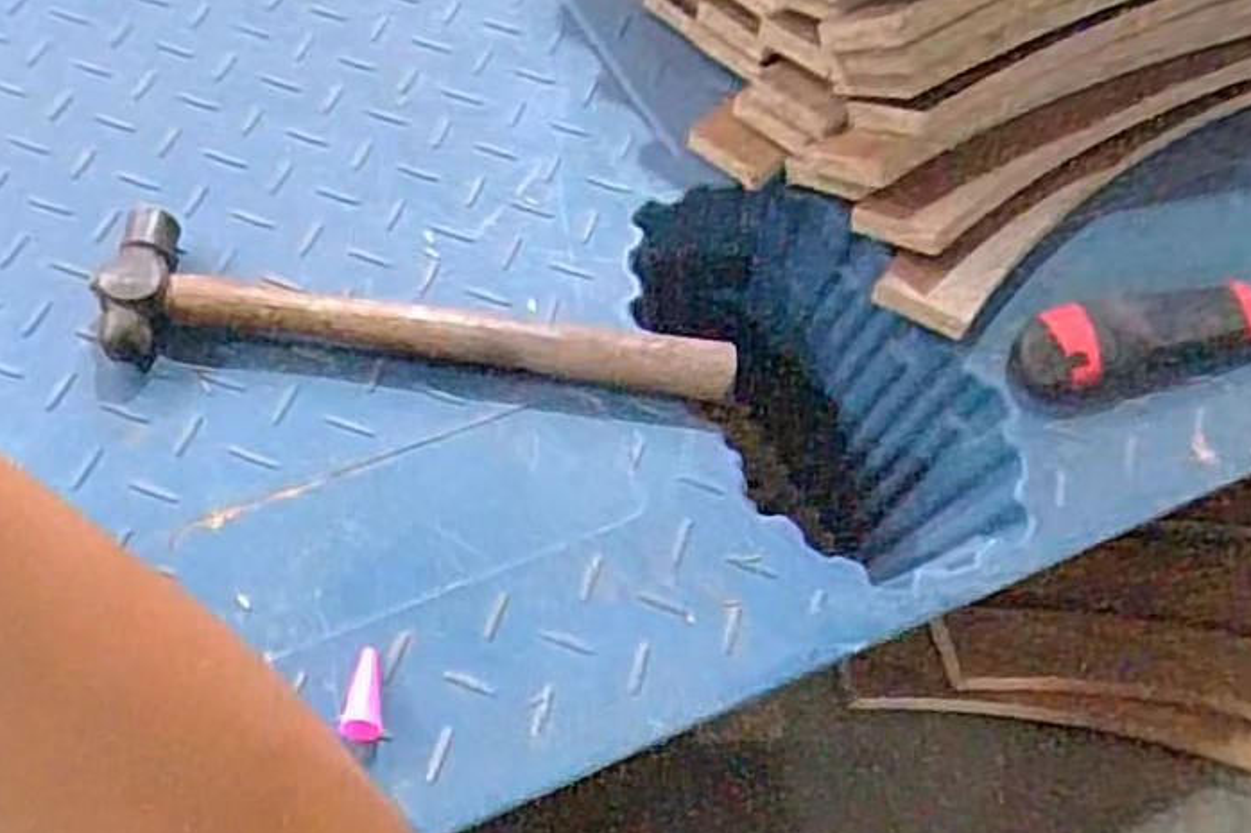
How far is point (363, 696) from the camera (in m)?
0.416
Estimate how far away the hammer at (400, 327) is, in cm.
50.3
